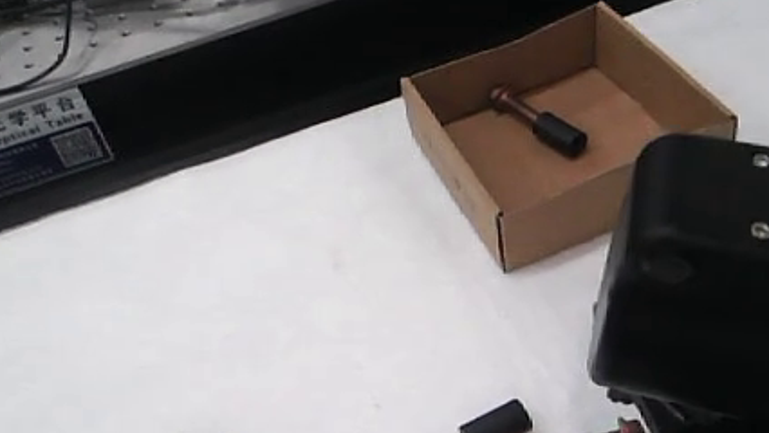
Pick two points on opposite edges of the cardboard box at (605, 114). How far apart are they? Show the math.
Actual size ≈ 15.8 cm
Endpoints: (445, 180), (692, 79)
Size in pixels = √((692 - 445)² + (180 - 79)²) = 267 px
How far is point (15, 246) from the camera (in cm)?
60.4
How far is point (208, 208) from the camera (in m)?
0.596
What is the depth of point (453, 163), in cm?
53.3
